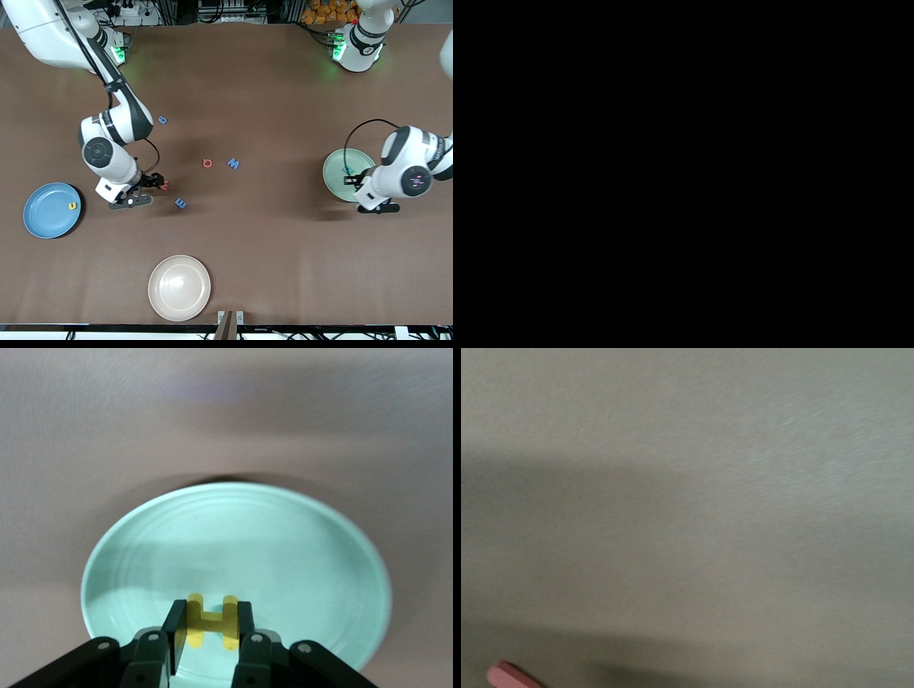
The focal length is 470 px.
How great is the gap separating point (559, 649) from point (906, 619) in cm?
15.3

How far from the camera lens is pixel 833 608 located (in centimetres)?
21.2

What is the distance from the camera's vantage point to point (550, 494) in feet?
0.641

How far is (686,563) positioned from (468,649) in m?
0.105

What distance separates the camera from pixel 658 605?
205 millimetres

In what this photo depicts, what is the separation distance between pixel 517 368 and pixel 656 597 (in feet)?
0.371

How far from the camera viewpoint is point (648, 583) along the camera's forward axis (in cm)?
20.3

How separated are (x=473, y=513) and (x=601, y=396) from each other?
0.074 metres

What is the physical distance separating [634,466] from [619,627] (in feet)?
0.233

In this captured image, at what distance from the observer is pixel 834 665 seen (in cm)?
21.5

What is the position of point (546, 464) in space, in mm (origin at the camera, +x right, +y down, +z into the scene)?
(-59, -23, 194)

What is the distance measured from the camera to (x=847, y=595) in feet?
0.695

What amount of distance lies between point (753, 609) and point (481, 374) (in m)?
0.153

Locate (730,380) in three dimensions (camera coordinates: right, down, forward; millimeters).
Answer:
(17, -56, 198)

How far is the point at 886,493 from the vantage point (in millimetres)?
209

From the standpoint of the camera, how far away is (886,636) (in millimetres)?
215

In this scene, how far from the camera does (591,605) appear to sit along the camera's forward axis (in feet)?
0.663

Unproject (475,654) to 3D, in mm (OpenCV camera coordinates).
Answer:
(-96, 62, 199)
